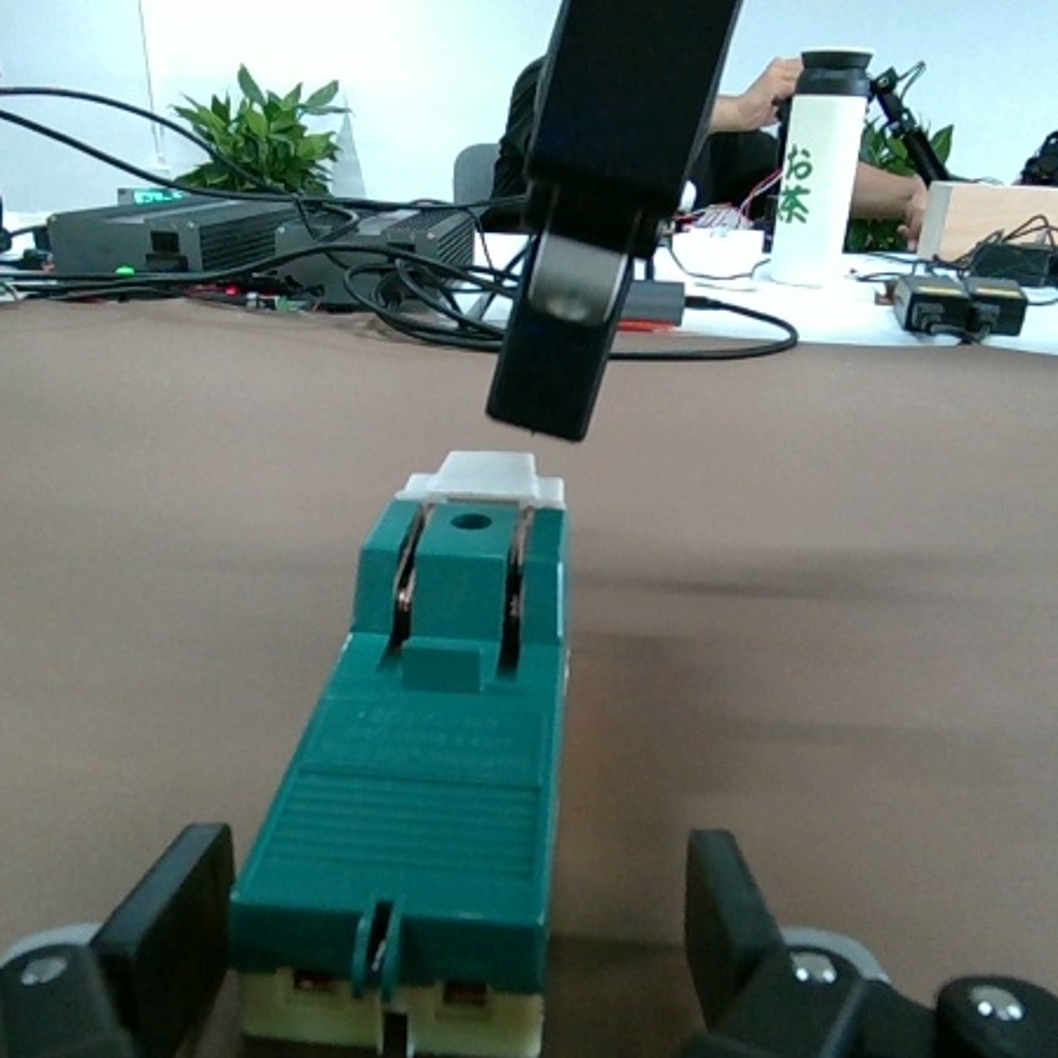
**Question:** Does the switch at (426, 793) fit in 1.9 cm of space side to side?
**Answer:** Nope.

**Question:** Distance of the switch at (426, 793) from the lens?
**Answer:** 14.4 cm.

